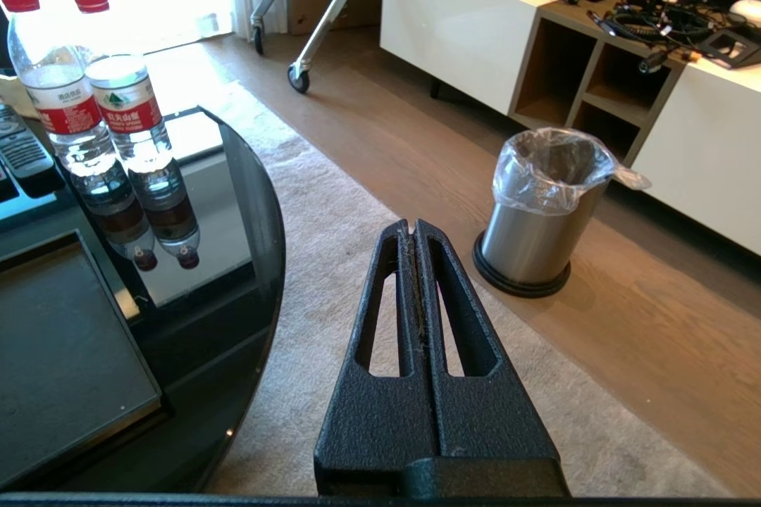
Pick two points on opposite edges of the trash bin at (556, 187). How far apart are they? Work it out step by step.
Actual size ≈ 36.8 cm
Opposite edges: (482, 273), (598, 140)
Apparent size = sqrt((598 - 482)^2 + (273 - 140)^2) = 176 px
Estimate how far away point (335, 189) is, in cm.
126.9
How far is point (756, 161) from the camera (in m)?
0.916
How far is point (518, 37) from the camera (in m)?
1.210
